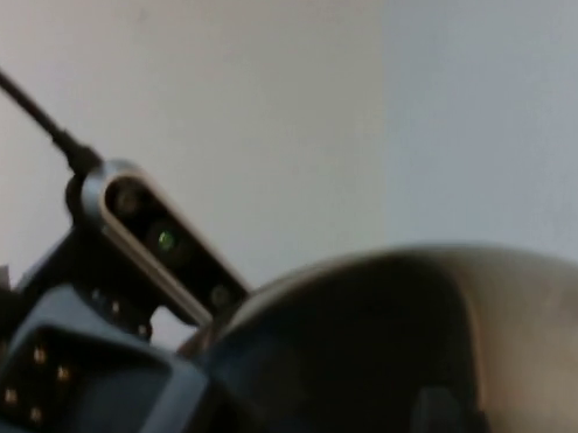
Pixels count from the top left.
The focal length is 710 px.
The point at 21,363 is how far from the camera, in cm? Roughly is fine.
About 15 cm.
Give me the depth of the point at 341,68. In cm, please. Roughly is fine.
I'd say 71 cm.
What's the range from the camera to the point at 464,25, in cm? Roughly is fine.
That's 65 cm.
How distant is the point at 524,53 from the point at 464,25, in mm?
~62 mm
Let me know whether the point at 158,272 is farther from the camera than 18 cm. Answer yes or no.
yes
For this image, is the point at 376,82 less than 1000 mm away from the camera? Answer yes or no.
yes
